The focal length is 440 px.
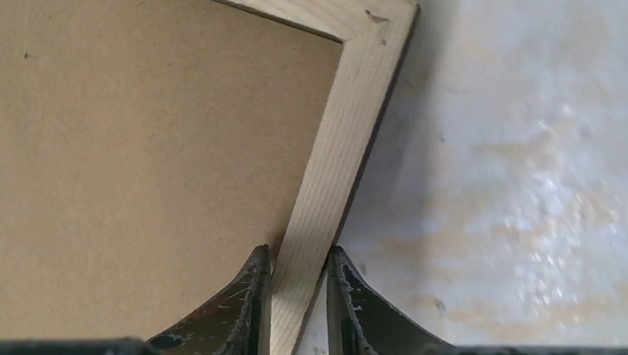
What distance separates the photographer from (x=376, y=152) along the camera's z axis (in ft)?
0.477

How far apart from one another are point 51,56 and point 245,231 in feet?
0.310

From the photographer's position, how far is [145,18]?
147 millimetres

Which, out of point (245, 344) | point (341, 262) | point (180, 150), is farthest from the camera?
point (180, 150)

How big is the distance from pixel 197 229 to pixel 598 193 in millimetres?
132

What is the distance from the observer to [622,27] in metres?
0.119

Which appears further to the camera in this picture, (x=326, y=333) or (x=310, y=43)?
(x=310, y=43)

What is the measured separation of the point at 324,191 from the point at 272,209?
2.1 cm

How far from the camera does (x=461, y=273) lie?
0.481 feet

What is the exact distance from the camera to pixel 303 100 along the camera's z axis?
141 millimetres

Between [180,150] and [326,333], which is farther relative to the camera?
[180,150]

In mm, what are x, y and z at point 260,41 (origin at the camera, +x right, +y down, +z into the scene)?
(-17, -43, 140)

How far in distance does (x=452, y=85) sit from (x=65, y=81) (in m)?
0.135

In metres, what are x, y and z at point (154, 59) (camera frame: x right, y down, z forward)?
(-0.054, -0.040, 0.150)

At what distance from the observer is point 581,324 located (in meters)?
0.139

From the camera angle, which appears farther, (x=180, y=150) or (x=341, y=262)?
(x=180, y=150)

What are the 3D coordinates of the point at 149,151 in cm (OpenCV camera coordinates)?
(-5.9, -0.9, 15.8)

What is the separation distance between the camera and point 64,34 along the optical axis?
15.5 centimetres

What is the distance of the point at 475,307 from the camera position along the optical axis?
0.148 m

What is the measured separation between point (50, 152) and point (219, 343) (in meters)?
0.135

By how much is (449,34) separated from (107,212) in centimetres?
13.8

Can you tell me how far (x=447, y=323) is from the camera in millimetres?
152

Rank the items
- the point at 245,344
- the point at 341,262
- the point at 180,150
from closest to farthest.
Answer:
1. the point at 245,344
2. the point at 341,262
3. the point at 180,150
